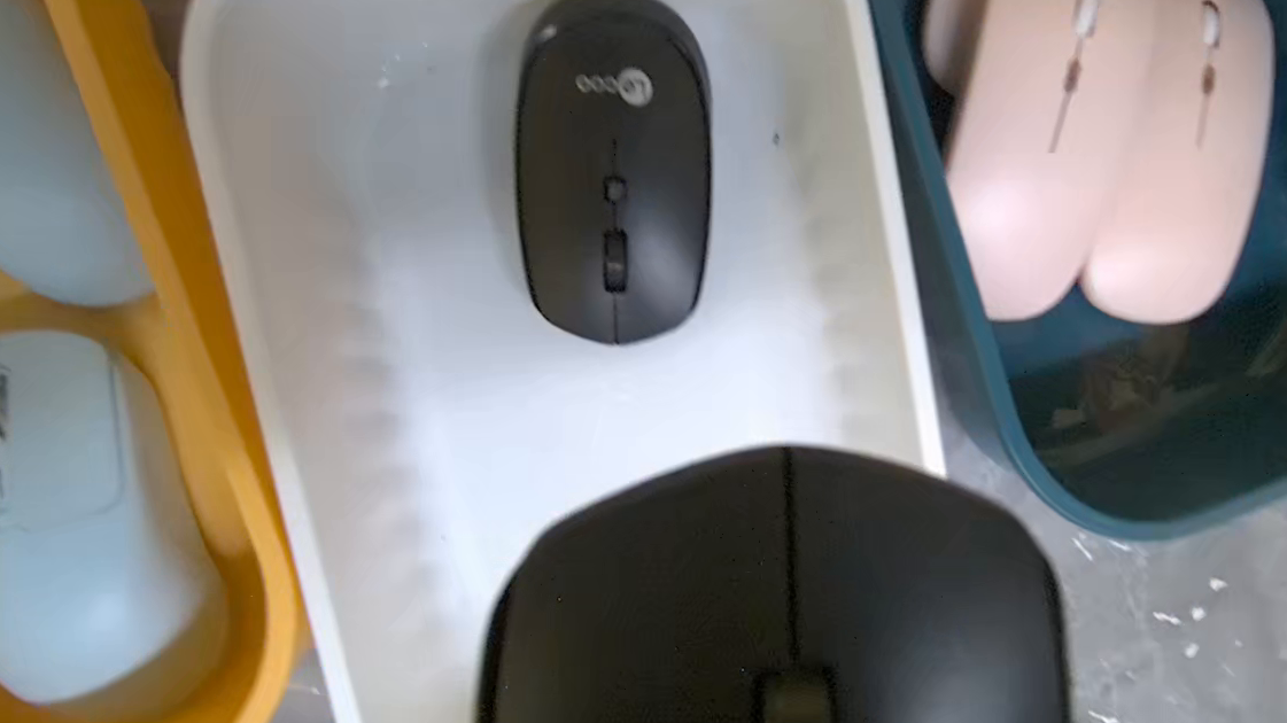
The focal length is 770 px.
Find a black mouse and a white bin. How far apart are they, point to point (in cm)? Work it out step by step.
Black mouse: at (614, 84), depth ~ 22.0 cm
White bin: at (454, 424), depth ~ 24.8 cm
Offset in the image plane ~ 10.6 cm
Depth offset = 24.8 - 22.0 = 2.8 cm
Distance = sqrt(offset in the image plane**2 + depth offset**2) = sqrt(10.6**2 + 2.8**2) = 11.0 cm
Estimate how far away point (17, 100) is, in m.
0.20
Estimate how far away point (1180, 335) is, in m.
0.28
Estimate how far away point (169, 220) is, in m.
0.18
